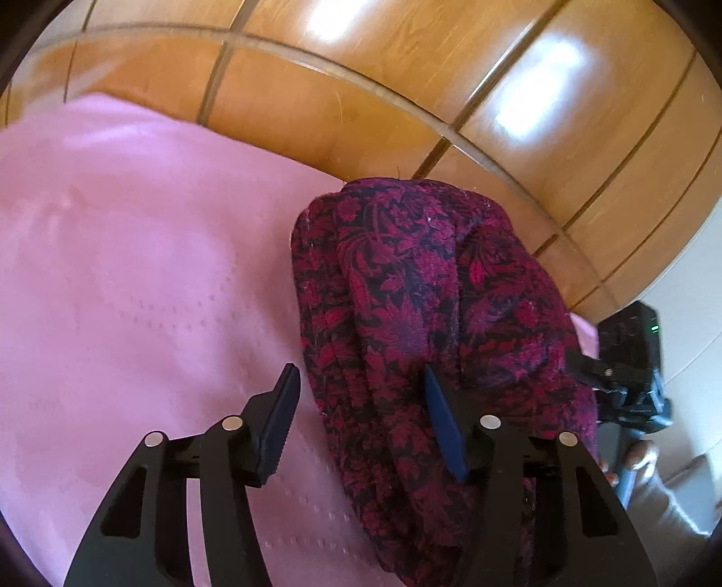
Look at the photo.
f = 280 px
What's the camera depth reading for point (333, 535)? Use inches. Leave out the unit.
3.5
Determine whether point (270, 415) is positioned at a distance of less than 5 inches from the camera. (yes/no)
yes
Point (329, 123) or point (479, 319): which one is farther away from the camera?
point (329, 123)
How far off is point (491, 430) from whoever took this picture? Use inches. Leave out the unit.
2.7
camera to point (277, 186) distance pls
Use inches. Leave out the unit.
9.2
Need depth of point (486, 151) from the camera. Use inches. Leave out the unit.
15.2
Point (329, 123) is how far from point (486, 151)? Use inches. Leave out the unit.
10.3
